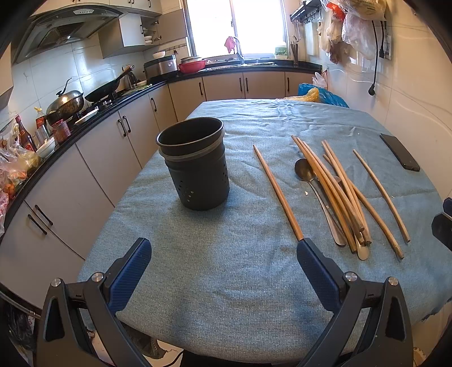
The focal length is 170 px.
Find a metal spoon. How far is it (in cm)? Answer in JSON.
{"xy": [303, 170], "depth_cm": 25.2}
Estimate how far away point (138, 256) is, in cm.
9.0
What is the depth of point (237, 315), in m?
0.127
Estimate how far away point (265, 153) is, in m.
0.316
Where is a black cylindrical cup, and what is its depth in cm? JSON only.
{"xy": [192, 147], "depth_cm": 16.8}
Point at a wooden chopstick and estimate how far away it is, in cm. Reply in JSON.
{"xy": [289, 213], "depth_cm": 20.4}
